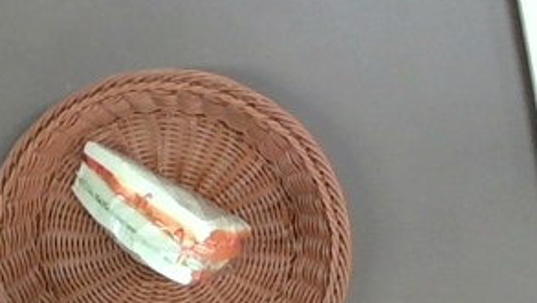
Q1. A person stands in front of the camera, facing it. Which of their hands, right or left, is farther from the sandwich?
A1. left

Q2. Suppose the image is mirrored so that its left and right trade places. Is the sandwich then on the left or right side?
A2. right

